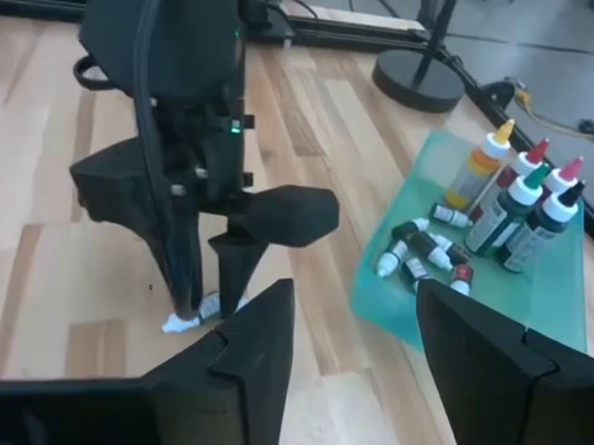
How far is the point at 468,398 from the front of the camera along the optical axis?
0.076m

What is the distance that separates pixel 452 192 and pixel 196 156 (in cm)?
33.4

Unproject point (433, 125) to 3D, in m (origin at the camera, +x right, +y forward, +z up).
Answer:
(0.209, 0.601, 0.148)

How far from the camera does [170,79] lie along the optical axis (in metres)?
0.184

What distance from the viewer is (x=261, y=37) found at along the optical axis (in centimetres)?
65.3

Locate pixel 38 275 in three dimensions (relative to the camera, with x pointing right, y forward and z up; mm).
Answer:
(-203, 324, -41)

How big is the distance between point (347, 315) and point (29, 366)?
0.781 feet

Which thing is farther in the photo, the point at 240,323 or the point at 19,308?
the point at 19,308

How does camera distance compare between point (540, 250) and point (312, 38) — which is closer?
point (540, 250)

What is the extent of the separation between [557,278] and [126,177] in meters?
0.394

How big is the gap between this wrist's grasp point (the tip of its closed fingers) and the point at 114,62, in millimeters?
145

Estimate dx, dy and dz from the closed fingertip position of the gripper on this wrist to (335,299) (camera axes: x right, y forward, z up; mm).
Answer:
(20, 253, -51)

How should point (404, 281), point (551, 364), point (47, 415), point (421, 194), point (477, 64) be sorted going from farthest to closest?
point (477, 64) → point (421, 194) → point (404, 281) → point (551, 364) → point (47, 415)

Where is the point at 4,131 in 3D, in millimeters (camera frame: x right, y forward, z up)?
(-297, 421, 93)

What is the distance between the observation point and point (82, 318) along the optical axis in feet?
1.010

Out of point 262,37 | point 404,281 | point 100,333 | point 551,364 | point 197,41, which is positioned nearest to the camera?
point 551,364

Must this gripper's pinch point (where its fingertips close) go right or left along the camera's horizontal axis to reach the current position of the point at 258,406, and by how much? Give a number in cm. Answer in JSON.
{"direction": "left", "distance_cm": 2.3}

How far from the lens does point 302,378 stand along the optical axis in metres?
0.308

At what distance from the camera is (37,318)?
0.991 ft

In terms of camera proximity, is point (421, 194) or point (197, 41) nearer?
point (197, 41)

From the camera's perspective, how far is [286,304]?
90 millimetres

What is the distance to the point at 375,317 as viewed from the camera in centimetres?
34.4

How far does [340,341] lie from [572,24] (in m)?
5.432

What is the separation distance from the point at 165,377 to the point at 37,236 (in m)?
0.352

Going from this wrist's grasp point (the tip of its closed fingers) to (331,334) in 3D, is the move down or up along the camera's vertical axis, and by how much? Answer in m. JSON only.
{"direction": "down", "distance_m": 0.075}

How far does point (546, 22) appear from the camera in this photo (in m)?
4.099

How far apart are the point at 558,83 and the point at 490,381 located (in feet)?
12.568
